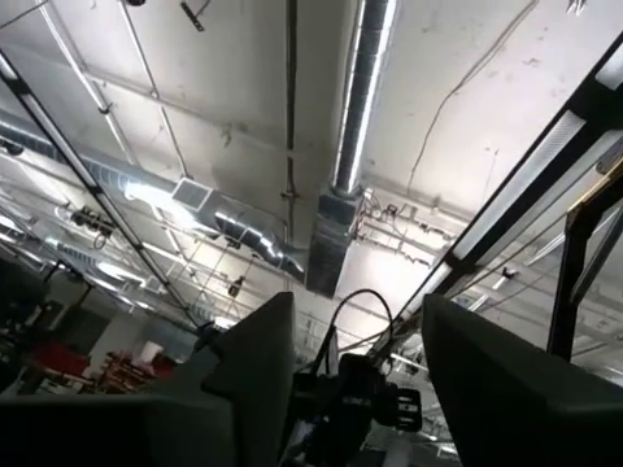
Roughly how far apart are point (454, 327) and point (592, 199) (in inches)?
38.02

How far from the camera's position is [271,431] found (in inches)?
3.04

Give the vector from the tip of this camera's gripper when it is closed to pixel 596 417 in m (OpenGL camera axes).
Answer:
(0.021, -0.001, 0.061)

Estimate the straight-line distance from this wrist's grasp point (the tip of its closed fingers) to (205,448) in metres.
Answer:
0.07

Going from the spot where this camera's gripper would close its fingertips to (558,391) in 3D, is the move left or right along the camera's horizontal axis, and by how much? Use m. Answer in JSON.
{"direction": "right", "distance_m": 0.022}

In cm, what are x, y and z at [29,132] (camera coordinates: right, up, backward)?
(-231.7, 82.6, -348.3)

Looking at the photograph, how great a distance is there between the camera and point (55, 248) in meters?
4.53

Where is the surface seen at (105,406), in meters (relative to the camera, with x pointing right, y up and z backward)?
(-0.017, -0.015, -0.035)

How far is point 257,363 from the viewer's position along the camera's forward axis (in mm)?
69

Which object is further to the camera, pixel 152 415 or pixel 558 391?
pixel 558 391

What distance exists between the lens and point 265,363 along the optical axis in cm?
7.2

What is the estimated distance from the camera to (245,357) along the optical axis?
0.230ft

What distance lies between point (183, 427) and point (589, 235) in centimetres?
96.5

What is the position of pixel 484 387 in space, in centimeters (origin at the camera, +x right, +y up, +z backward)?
(3.0, -2.7, -7.2)

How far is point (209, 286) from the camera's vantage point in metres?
4.88

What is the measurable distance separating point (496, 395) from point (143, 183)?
3717mm

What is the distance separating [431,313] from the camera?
0.317ft

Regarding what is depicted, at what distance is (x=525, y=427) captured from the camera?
2.40 inches

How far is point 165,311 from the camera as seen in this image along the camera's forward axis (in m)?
4.99

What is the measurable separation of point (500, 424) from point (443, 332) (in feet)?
0.08
